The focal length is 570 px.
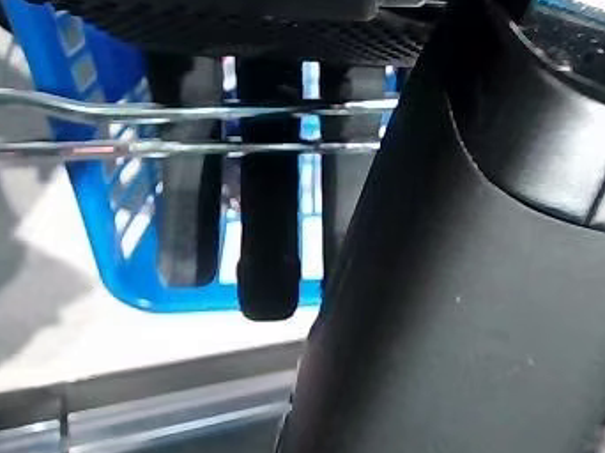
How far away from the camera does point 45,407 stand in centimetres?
78.6

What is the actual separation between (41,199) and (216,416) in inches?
13.98

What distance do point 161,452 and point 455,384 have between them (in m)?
0.742

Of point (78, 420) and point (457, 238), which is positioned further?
point (78, 420)

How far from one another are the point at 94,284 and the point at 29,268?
0.081m

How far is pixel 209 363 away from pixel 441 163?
85.2 cm

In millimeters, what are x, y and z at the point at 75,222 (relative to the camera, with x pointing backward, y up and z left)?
(-736, 6, 283)

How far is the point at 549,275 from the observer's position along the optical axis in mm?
71

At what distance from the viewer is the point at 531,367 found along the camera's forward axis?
0.250 ft

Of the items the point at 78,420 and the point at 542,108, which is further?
the point at 78,420

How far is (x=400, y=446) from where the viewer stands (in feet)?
0.274

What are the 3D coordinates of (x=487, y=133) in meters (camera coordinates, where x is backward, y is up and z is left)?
(-0.066, 0.011, -0.022)

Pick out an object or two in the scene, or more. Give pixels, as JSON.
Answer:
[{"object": "wire handle", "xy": [101, 151]}]

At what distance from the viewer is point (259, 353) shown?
91.7 cm

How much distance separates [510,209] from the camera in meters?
0.068

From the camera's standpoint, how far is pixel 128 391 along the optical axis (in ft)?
2.698

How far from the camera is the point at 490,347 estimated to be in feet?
0.247
